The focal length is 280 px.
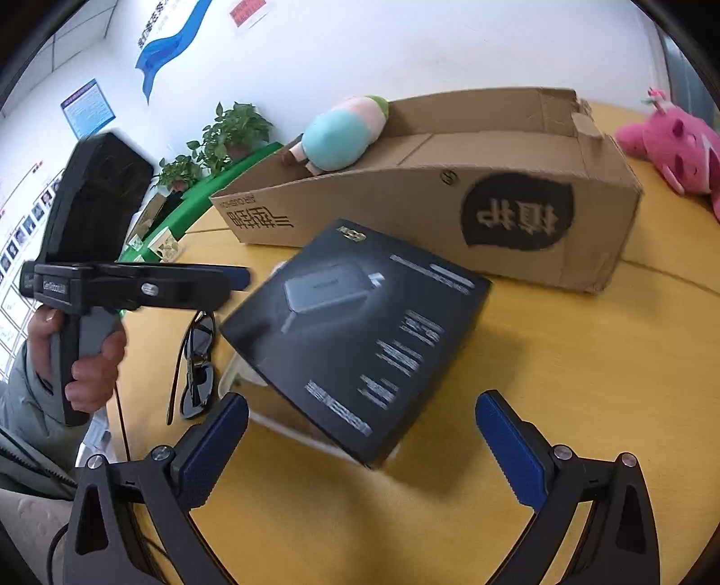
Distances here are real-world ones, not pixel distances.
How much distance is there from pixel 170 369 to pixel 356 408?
270 mm

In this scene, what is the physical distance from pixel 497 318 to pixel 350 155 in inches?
13.20

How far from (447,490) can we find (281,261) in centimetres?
27.0

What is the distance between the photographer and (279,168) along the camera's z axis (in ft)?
1.252

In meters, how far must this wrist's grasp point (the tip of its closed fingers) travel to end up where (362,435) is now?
0.039

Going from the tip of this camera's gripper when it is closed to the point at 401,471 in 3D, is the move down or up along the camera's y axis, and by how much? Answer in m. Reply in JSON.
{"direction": "down", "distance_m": 0.044}

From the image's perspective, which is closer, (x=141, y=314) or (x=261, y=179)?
(x=261, y=179)

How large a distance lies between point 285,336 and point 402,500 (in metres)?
0.098

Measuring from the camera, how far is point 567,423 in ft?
0.330

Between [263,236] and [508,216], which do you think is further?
[263,236]

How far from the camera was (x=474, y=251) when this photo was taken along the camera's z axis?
0.539 feet

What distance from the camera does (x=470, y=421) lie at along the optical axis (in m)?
0.124

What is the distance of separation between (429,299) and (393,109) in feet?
1.514

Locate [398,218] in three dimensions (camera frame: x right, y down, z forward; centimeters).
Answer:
(2.6, -6.2, 17.7)

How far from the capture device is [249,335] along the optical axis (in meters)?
0.124

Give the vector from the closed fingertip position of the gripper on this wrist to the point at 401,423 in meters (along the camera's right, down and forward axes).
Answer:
(0.014, 0.003, -0.038)

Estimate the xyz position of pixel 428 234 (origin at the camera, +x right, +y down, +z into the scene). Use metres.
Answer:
(0.045, -0.052, 0.175)

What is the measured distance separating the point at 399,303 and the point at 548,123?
41.0cm

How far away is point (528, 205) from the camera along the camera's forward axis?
0.114 m

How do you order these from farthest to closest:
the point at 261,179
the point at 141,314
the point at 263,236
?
the point at 141,314, the point at 261,179, the point at 263,236

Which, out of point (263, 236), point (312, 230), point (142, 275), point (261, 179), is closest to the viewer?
point (142, 275)

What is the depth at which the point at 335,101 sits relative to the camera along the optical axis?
0.873m

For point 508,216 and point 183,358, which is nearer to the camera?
point 508,216

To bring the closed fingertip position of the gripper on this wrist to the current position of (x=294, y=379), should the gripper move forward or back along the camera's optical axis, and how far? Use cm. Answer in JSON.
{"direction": "back", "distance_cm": 2.1}

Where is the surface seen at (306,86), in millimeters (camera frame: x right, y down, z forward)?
(-227, -944, 856)

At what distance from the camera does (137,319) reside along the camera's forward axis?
0.419 metres

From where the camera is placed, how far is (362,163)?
1.285 ft
